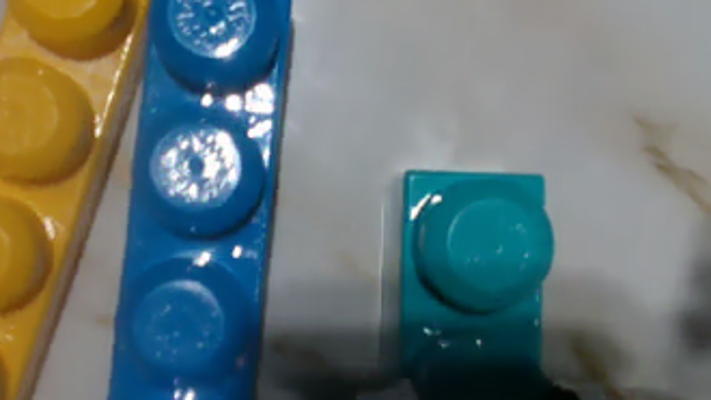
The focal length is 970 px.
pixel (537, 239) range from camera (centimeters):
19.2
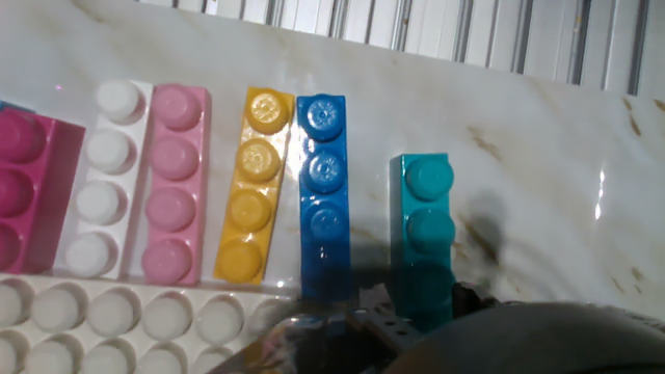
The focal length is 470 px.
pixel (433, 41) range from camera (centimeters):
34.5
